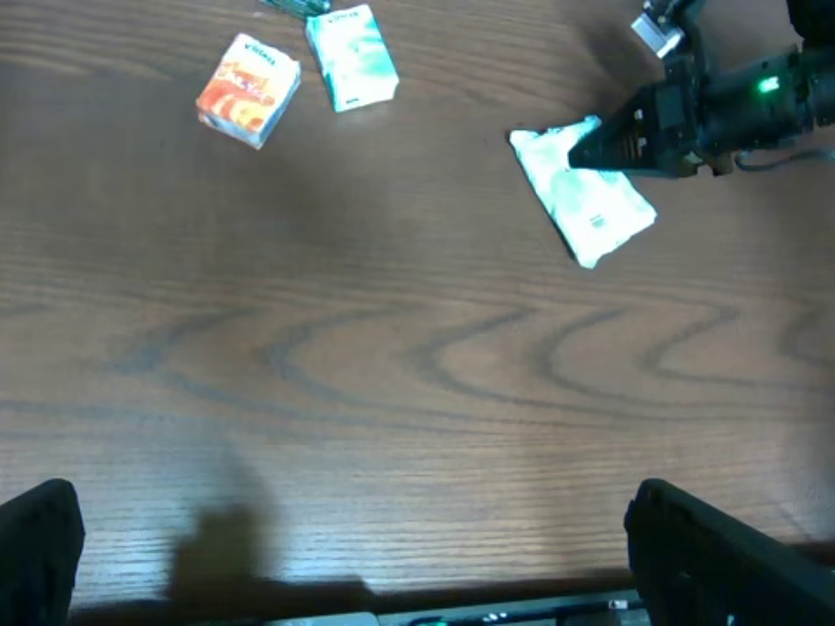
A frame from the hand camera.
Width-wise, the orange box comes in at 2 inches.
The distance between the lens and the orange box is 16 inches.
